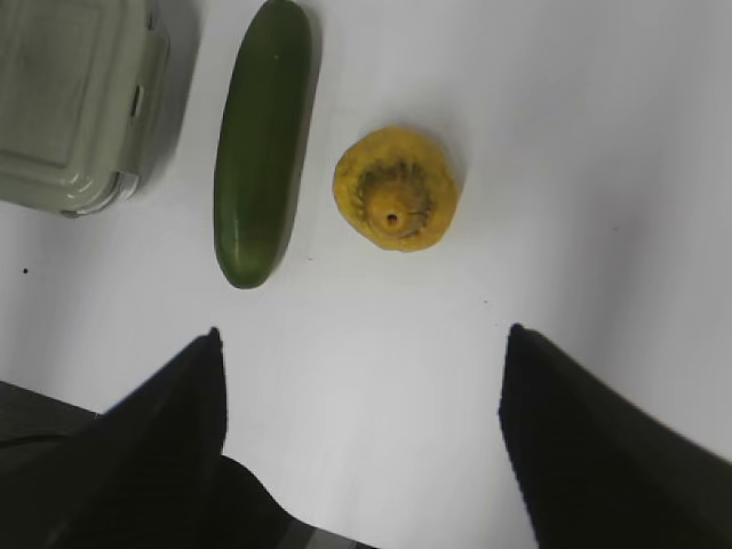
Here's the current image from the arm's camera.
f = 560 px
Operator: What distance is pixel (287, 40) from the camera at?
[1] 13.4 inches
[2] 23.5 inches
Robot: [1] 13.4 inches
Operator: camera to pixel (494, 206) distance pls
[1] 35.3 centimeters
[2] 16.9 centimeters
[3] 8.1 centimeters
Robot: [1] 35.3 centimeters
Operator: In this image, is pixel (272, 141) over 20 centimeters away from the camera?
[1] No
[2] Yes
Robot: [2] Yes
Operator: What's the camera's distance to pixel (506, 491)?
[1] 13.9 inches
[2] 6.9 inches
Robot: [1] 13.9 inches
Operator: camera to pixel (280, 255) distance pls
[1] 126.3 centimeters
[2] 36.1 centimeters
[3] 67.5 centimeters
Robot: [2] 36.1 centimeters
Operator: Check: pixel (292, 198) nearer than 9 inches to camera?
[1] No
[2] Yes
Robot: [1] No
